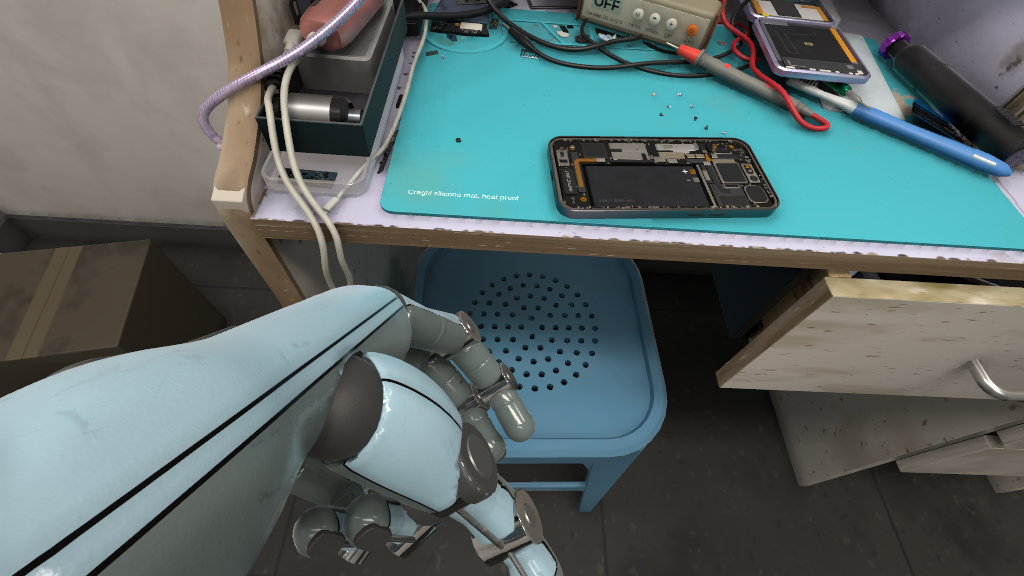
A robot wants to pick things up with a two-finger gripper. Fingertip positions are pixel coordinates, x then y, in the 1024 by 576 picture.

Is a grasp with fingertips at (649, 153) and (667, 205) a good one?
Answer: No

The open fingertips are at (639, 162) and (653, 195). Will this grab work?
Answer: No

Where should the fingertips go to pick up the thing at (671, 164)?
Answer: [[642, 135], [676, 229]]

